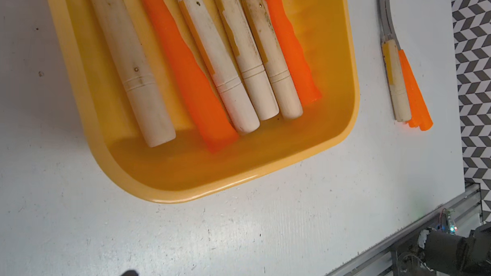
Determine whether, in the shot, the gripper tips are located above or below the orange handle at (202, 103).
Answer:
Below
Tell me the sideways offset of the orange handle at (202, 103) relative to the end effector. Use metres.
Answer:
Left: 0.045m
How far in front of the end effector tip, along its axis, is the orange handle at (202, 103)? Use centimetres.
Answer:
15.8cm
